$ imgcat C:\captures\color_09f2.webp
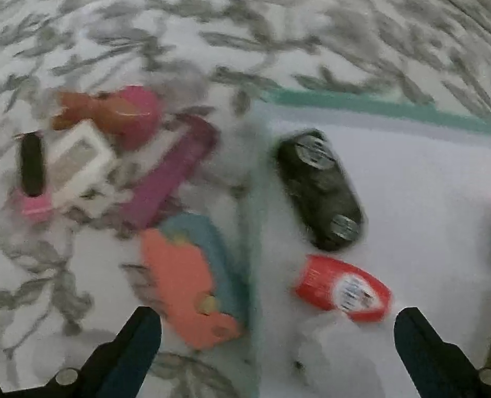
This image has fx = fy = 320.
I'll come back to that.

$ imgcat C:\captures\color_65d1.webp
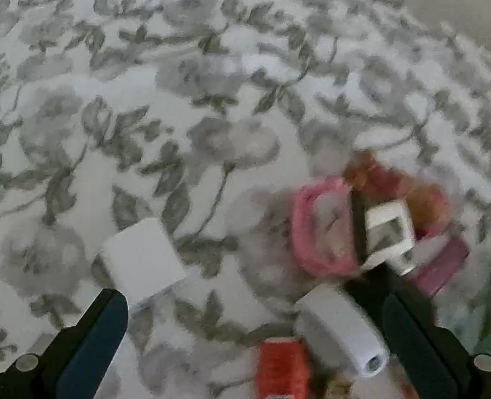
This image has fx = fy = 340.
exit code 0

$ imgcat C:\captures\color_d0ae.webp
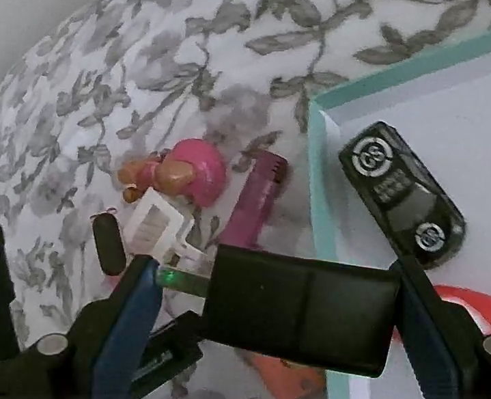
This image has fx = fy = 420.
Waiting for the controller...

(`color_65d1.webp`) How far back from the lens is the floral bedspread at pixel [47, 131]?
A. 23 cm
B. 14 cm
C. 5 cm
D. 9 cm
A
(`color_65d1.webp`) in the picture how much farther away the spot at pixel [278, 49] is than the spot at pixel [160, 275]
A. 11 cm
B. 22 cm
A
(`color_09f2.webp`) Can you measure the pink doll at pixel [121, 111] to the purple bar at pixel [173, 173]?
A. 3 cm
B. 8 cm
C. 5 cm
C
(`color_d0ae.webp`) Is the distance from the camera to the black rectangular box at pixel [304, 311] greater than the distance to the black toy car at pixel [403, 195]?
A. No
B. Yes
A
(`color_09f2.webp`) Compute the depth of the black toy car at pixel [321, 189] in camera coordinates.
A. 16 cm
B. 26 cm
A
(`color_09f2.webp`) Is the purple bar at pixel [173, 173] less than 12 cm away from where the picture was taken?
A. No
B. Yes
A
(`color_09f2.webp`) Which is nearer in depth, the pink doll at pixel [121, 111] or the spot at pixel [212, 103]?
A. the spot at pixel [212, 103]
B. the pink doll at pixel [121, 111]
B
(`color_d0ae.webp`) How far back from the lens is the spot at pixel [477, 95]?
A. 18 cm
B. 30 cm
A
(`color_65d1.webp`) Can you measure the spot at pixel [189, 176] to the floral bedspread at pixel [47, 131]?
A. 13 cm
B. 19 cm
A
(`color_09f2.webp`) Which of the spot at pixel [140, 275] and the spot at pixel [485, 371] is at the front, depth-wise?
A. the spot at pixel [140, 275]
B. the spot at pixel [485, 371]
B
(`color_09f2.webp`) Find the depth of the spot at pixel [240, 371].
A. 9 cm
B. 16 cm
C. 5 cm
B
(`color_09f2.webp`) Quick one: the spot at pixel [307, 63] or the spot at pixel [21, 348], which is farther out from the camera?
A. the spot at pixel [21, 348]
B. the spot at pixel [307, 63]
B
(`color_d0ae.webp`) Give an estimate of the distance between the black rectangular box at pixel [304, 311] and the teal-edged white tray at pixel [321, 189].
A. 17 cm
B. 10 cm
B
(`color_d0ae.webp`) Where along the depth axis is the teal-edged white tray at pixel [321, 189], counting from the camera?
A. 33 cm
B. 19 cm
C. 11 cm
B
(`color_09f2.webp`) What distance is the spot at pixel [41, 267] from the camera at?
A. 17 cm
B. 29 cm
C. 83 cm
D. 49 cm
A
